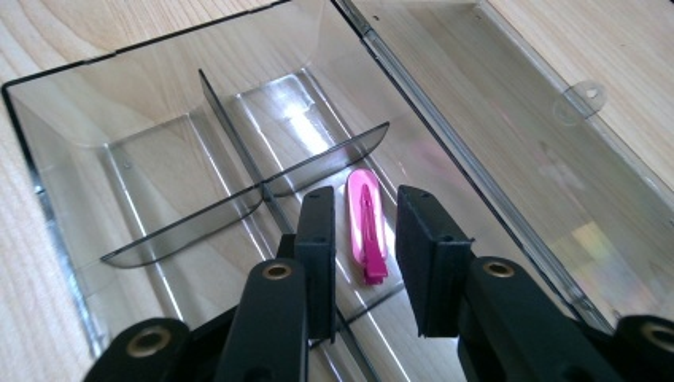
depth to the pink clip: 15.6 cm
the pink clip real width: 1.3 cm
